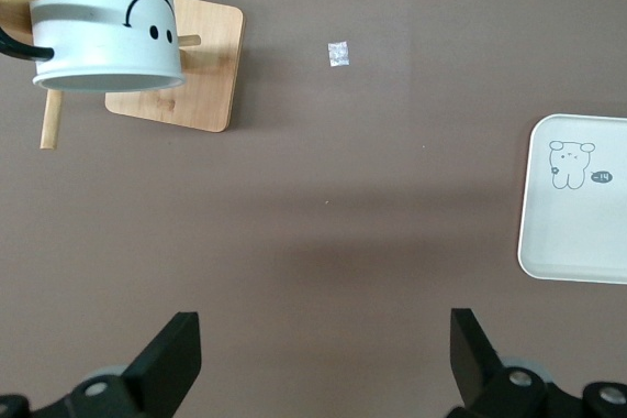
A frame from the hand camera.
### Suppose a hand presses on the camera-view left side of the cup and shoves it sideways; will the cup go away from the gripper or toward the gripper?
toward the gripper

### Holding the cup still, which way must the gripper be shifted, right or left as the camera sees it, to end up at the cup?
left

